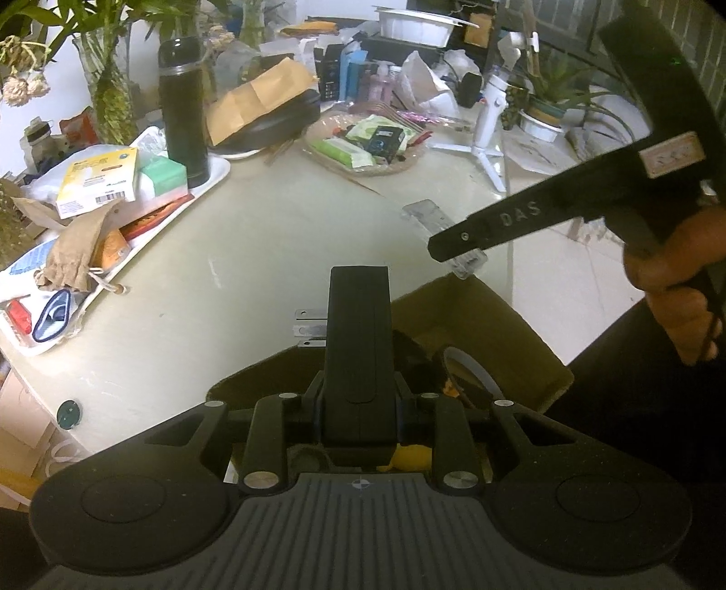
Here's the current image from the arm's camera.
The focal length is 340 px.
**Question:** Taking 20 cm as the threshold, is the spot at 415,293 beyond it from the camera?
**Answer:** yes

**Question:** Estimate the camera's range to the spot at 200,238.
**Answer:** In this image, the depth of the spot at 200,238 is roughly 39.3 cm.

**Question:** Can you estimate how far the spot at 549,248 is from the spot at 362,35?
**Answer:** The actual distance between the spot at 362,35 and the spot at 549,248 is close to 107.3 cm.

